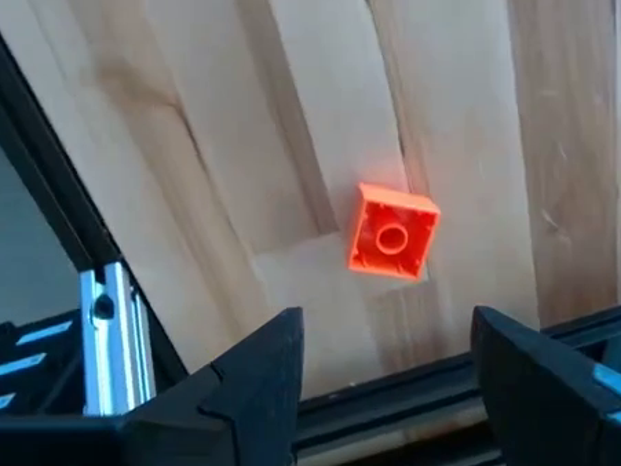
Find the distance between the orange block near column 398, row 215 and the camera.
7.4 in

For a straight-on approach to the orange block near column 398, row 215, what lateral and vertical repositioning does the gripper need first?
0.4 in to the right and 0.1 in up

